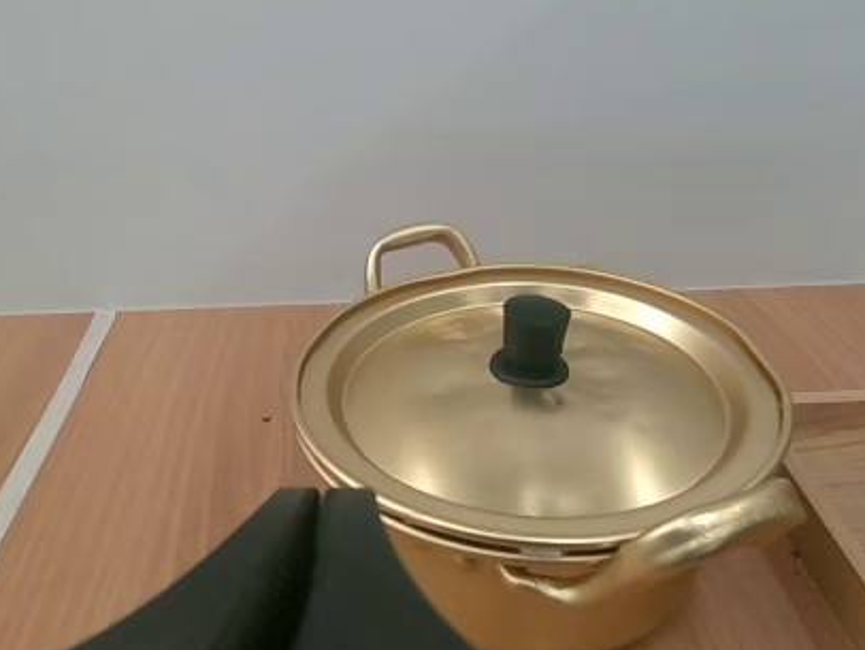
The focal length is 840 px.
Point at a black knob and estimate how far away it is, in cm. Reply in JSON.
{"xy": [529, 361], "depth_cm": 27.9}
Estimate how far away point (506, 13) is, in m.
0.42
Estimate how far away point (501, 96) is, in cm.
44.4
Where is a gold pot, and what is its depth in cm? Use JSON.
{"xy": [565, 435], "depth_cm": 26.0}
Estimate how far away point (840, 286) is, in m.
0.51
